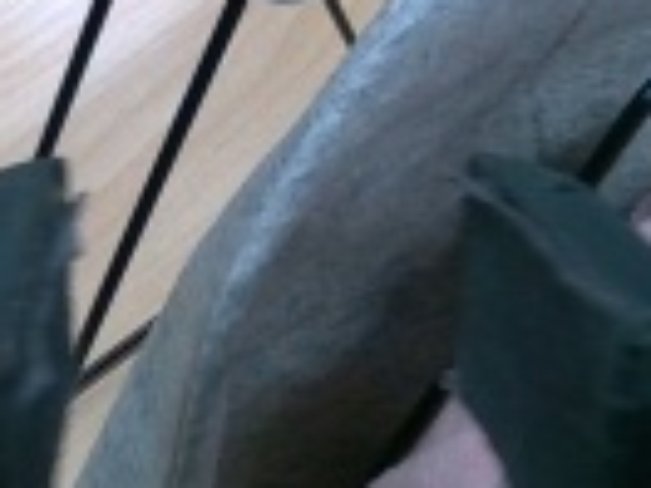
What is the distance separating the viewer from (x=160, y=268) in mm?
324

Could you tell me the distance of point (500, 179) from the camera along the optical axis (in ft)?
0.330

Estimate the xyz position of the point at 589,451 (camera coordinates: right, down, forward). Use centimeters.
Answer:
(1.8, 1.4, 8.0)

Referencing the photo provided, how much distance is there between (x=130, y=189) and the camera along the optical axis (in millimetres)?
339

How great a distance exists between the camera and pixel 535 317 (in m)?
0.088

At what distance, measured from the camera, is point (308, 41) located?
1.260 feet

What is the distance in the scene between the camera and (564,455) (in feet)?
0.275

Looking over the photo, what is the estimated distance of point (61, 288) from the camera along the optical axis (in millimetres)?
92

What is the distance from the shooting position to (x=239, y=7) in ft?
0.572

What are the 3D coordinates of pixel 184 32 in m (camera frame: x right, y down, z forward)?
(-0.052, -0.077, 0.381)

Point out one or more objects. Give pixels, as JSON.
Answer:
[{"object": "grey cloth", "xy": [347, 234]}]
